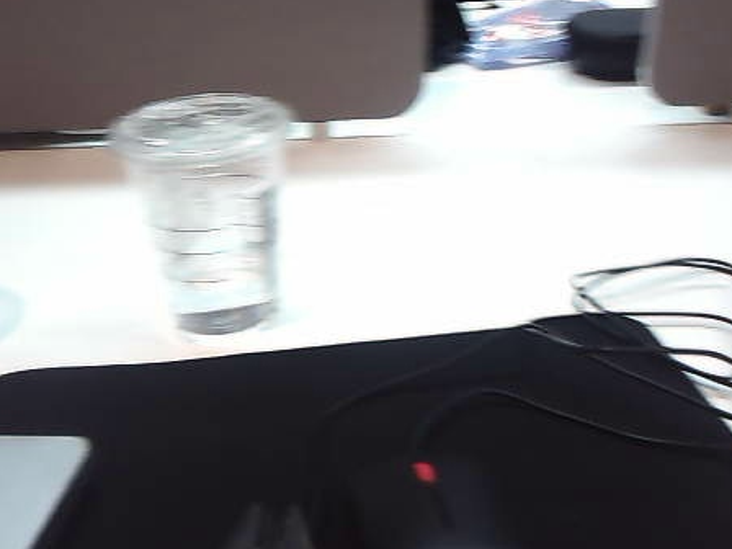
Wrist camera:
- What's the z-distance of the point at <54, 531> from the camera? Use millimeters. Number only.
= 283
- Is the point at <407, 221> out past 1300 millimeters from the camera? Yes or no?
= no
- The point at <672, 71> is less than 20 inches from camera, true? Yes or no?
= no
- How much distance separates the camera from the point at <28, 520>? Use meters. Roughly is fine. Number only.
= 0.28
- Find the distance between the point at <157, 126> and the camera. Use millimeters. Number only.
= 380
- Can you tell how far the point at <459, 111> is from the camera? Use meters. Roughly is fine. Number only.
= 0.79
